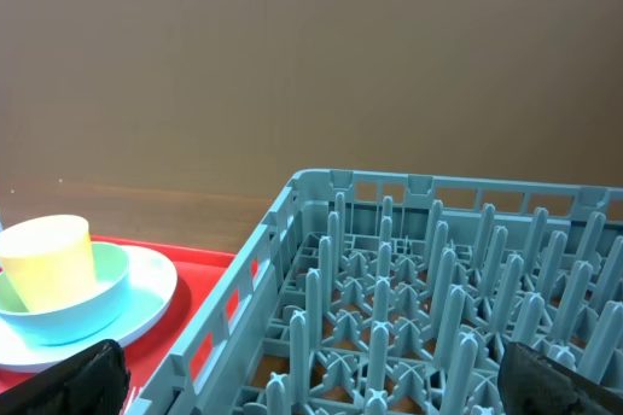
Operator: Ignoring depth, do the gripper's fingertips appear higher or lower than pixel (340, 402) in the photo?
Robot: higher
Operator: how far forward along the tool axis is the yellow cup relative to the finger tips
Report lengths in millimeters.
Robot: approx. 213 mm
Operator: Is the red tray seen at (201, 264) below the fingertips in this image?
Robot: no
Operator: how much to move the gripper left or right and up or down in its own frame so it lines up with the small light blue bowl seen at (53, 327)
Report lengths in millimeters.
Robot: 213 mm left, 145 mm down
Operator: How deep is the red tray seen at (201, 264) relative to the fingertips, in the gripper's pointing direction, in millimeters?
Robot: approx. 330 mm
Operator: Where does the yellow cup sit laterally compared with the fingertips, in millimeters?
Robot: 228 mm left
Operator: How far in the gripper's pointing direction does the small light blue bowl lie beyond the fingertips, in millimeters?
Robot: approx. 178 mm
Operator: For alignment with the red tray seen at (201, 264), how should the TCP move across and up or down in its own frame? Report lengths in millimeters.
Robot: 135 mm left, 177 mm down
